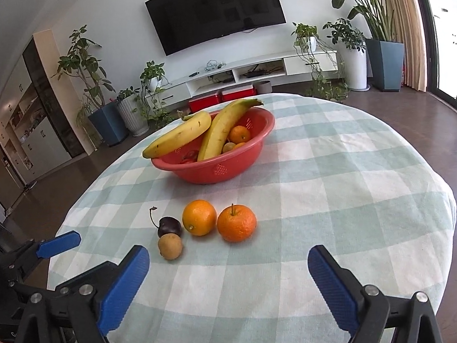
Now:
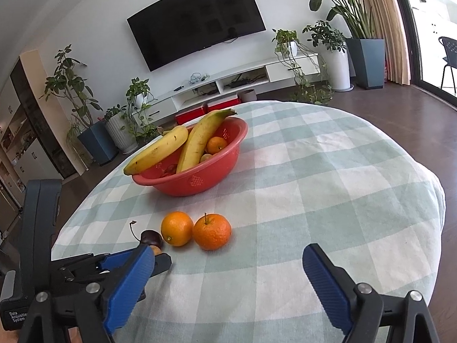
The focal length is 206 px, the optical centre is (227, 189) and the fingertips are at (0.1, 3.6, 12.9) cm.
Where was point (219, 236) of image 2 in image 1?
[245, 229]
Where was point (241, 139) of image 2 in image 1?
[268, 130]
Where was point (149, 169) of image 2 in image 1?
[169, 154]
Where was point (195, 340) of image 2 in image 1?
[215, 335]
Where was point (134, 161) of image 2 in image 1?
[155, 145]
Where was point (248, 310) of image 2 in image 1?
[271, 306]
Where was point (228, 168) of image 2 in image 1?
[251, 159]
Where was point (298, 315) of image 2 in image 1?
[321, 313]
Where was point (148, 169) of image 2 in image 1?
[168, 154]
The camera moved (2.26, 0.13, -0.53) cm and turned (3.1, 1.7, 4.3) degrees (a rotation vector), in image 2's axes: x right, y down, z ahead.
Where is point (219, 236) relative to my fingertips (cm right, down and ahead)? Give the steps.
Same point in image 1: (245, 229)
Lens distortion: small
Corrected for the turn = (245, 229) rotated by (-3.1, -1.7, -4.3) degrees = (242, 239)
Parallax in x = 242 - 219 = 23 px
Pixels from centre = 242 - 227 = 15 px
Depth = (focal length * move right - pixels from centre * move ahead) / parallax = (206 * 2.26 - 15 * (-0.53)) / 23 = (465.56 - (-7.95)) / 23 = 473.51 / 23 = 20.6 cm
Right of the camera = (x - centre x) * depth / focal length = (219 - 227) * 20.6 / 206 = -0.8 cm
Down from the camera = (y - centre y) * depth / focal length = (236 - 189) * 20.6 / 206 = 4.7 cm
Offset = (right, down, depth) - fingertips = (-0.8, 4.7, 20.6) - (0.1, 3.6, 12.9) = (-0.9, 1.1, 7.7) cm
Between the fingers? no
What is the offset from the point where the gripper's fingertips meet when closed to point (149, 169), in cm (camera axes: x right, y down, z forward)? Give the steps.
Same point in image 1: (169, 154)
Lens distortion: too large to triangulate
Depth ~ 32.2 cm
Right of the camera ~ -12.9 cm
Down from the camera ~ -3.3 cm
Offset = (right, down, depth) - fingertips = (-12.9, -3.3, 32.2) - (0.1, 3.6, 12.9) = (-13.0, -6.9, 19.3) cm
Between the fingers? no
